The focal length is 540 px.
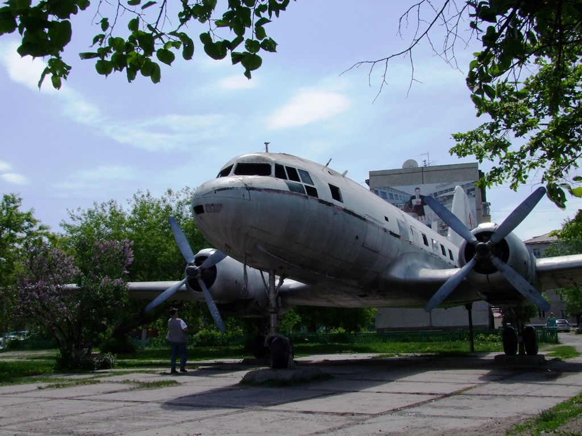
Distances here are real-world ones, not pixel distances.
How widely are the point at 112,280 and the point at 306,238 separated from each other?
22.8 feet

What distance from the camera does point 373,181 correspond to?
57.8m

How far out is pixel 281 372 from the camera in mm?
9828

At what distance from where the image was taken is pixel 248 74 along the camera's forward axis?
507 cm

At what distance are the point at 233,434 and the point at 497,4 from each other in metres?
4.67

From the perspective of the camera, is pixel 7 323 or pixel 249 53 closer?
pixel 249 53

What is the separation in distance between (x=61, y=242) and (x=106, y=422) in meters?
30.1

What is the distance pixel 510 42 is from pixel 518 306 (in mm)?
9832

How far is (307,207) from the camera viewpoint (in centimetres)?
1084

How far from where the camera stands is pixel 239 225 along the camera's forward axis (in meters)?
9.99

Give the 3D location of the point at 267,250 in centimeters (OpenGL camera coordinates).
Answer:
(-46, -65, -1073)

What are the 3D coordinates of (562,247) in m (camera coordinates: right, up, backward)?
(32.82, -3.60, -65.31)

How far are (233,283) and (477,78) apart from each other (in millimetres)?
10725

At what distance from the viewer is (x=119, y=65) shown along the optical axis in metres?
5.07

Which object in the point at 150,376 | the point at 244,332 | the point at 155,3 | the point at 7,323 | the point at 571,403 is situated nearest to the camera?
the point at 155,3

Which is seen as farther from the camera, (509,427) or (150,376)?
(150,376)

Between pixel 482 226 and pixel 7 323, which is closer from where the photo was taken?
pixel 482 226

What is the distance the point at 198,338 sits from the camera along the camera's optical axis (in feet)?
111

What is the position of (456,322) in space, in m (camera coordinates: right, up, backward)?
(15.50, -9.81, -50.62)

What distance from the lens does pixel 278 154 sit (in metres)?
11.6

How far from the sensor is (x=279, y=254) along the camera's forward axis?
10.9 m

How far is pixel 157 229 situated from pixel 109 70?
92.2 feet

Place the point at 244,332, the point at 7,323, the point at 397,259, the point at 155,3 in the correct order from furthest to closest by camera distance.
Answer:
the point at 244,332 > the point at 7,323 > the point at 397,259 > the point at 155,3
